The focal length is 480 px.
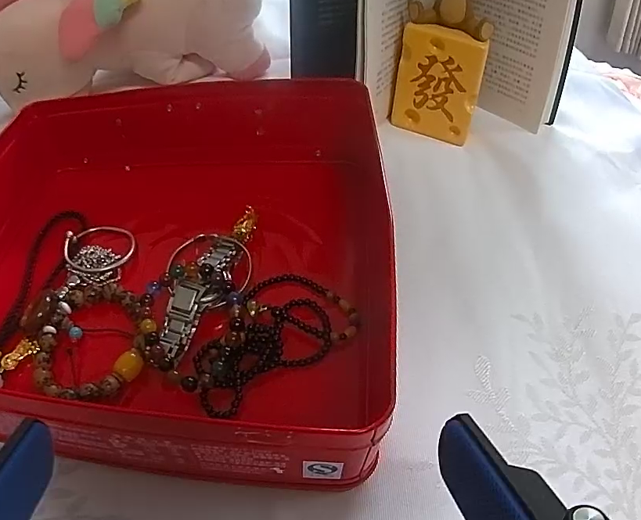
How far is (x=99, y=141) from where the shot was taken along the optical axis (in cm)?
32.6

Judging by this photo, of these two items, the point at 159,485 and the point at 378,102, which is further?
the point at 378,102

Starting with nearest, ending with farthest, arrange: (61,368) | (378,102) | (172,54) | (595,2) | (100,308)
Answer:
(61,368) < (100,308) < (378,102) < (172,54) < (595,2)

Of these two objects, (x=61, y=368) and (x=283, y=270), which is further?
(x=283, y=270)

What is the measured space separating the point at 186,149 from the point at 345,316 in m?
0.175

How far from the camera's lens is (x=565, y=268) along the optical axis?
27.9 centimetres

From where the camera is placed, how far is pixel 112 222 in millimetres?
301

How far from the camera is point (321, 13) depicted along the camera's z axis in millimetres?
317

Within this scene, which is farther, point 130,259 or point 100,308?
point 130,259

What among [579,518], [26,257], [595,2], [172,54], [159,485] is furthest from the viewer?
[595,2]

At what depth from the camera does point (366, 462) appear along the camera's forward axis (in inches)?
6.78

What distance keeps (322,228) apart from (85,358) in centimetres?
15.9

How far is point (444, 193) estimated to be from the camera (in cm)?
32.6

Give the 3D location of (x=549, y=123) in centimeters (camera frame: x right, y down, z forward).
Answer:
(21.7, -12.7, 40.0)

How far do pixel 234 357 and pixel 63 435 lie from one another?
8.9 cm

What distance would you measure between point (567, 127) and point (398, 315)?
11.23 inches

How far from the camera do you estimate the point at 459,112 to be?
35.5cm

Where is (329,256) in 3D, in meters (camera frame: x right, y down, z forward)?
(0.005, -0.002, 0.283)

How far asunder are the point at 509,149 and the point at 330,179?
0.158m

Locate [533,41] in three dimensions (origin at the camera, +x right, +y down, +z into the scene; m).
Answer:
(0.181, -0.178, 0.340)

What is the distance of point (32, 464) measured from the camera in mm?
86

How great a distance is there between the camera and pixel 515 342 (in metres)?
0.242

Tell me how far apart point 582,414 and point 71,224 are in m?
0.335
